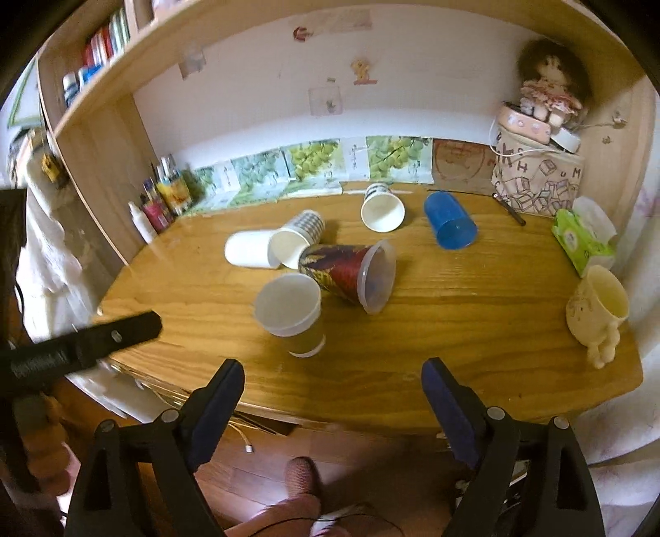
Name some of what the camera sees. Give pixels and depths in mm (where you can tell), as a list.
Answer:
- green tissue pack [582, 240]
- pale yellow mug [598, 306]
- dark patterned cup [351, 271]: 280 mm
- tan paper cup [293, 314]: 240 mm
- doll [550, 92]

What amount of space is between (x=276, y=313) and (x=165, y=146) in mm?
707

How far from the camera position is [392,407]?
243 mm

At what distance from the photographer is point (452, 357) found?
266 mm

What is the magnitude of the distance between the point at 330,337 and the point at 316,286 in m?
0.083

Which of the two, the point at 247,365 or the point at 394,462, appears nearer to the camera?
the point at 247,365

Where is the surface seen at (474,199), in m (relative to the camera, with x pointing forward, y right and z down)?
(0.463, 0.301, -0.198)

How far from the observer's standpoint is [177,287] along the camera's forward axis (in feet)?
1.390

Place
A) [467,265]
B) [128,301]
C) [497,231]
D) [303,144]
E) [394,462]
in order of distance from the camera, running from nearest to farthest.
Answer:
[467,265] → [497,231] → [128,301] → [303,144] → [394,462]

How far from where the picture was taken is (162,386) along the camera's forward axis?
32.5cm

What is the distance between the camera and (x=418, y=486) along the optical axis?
2.235ft

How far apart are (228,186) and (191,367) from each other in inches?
21.54

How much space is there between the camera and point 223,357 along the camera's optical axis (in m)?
0.312

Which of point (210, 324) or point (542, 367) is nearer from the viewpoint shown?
point (542, 367)

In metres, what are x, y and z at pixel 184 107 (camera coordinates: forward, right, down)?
(0.454, -0.398, -0.489)

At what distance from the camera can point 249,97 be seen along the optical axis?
0.446 m

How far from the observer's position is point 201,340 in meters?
0.336

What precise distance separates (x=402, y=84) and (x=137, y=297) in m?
0.725
